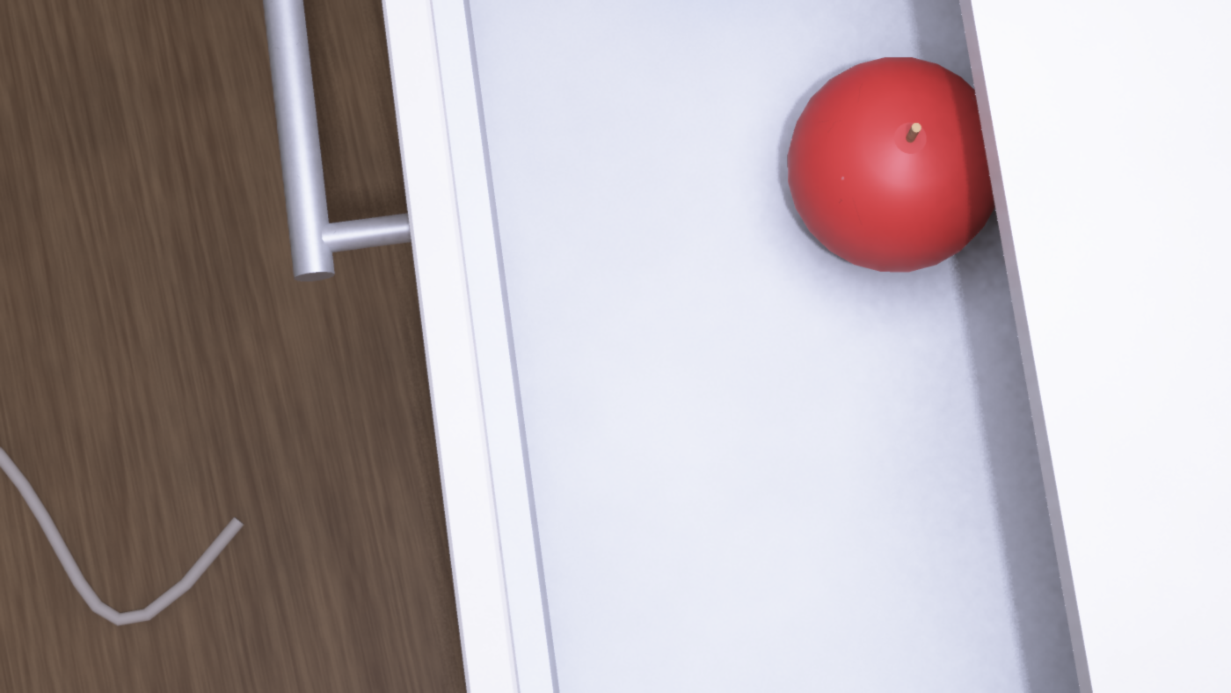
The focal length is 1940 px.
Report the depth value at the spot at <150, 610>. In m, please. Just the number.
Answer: 0.860
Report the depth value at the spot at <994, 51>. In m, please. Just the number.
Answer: 0.475
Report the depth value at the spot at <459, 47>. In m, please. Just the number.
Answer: 0.506
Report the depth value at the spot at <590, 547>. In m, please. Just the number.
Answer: 0.553
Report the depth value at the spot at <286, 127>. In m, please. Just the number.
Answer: 0.525
